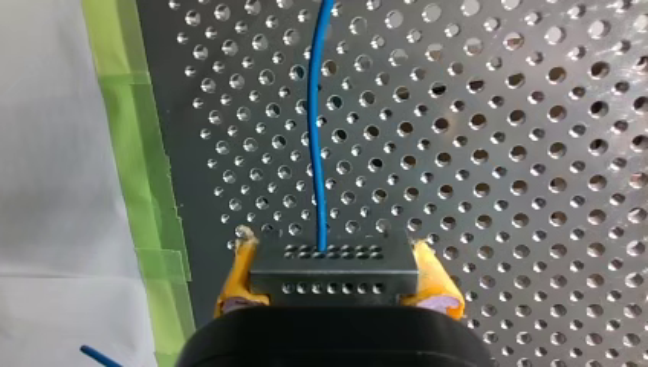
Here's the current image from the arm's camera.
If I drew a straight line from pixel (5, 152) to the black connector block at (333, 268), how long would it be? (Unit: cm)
It comes to 36.9 cm.

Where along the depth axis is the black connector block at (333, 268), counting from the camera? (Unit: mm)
The black connector block at (333, 268) sits about 108 mm away.

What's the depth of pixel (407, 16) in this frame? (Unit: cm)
25.0 cm or so.

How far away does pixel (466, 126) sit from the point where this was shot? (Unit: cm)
About 26.1 cm from the camera.

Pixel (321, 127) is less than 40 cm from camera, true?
yes

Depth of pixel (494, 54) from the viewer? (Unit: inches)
Estimated at 9.7 in.

